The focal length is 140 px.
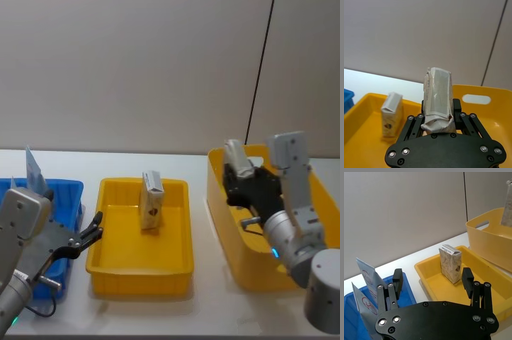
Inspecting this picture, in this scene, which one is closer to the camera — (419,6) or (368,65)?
(419,6)

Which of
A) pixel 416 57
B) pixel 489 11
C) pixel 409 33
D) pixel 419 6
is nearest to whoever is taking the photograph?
pixel 489 11

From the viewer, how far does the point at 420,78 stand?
0.573m

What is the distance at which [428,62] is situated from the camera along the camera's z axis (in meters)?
0.517

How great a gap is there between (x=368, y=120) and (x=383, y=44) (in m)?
0.281

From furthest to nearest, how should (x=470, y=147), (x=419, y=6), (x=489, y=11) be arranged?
1. (x=419, y=6)
2. (x=489, y=11)
3. (x=470, y=147)

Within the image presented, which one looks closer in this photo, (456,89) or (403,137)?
(403,137)

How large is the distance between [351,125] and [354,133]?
2.9 cm

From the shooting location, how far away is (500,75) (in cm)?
45.7

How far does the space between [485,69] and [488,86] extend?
0.073 meters

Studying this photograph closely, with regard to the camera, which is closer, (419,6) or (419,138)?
(419,138)

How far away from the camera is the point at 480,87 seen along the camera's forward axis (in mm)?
370

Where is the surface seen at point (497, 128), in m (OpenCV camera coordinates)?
(0.209, 0.133, 0.399)

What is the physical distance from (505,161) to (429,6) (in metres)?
0.460

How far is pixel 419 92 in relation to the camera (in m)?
0.530

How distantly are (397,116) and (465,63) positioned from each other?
288 mm

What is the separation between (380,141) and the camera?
1.169ft

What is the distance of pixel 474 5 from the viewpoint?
0.359 meters

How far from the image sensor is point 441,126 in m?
0.120

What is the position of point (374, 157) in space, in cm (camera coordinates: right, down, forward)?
(-12.4, 17.1, 32.5)

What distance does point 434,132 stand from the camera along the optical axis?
0.121 meters

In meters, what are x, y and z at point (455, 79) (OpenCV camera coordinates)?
(0.106, -0.017, 0.527)

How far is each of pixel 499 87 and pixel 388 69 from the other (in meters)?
0.442
